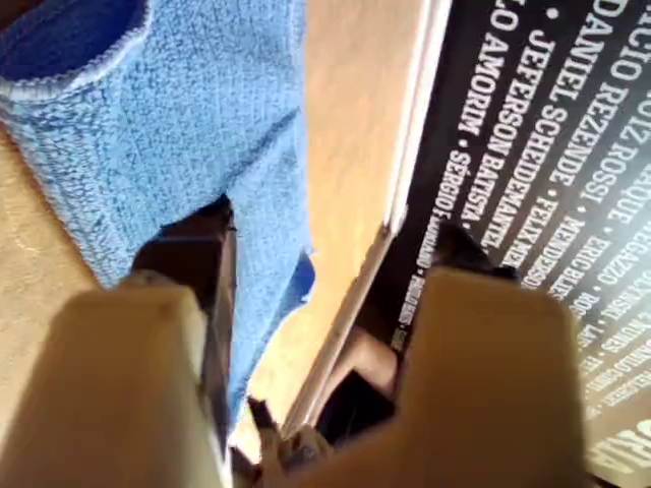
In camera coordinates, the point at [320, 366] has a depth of 28.2 inches.
